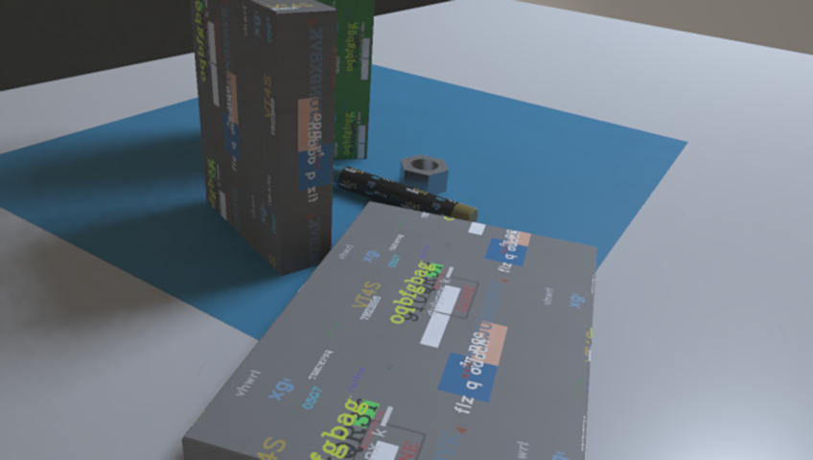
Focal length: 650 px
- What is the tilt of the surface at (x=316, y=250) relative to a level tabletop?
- approximately 90°
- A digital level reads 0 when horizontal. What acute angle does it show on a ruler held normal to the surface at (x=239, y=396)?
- approximately 90°
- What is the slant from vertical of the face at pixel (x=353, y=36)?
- approximately 0°
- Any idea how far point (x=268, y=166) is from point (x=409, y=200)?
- approximately 118 mm
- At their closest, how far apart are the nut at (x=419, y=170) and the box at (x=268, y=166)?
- approximately 93 mm
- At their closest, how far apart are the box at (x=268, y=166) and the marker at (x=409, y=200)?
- approximately 47 mm
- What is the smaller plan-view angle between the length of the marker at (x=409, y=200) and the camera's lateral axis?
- approximately 31°
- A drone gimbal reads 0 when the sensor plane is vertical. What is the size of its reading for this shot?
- approximately 29°
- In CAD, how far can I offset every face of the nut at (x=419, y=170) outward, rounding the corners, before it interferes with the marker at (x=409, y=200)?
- approximately 14 mm
